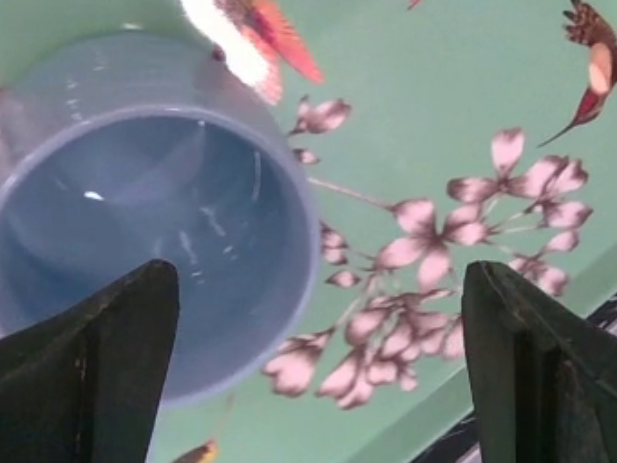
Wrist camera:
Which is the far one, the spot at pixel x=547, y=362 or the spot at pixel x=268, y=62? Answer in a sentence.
Of the spot at pixel x=547, y=362 and the spot at pixel x=268, y=62, the camera is farther from the spot at pixel x=268, y=62.

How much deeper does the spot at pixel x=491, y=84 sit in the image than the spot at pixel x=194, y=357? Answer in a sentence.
The spot at pixel x=491, y=84 is more remote from the camera than the spot at pixel x=194, y=357 by 81 mm.

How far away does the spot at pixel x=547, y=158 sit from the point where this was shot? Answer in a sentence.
The spot at pixel x=547, y=158 has a depth from the camera of 325 mm.

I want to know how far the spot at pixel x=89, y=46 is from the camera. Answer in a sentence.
From where the picture was taken, the spot at pixel x=89, y=46 is about 239 mm away.

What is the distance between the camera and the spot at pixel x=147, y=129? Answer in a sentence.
The spot at pixel x=147, y=129 has a depth from the camera of 260 mm.

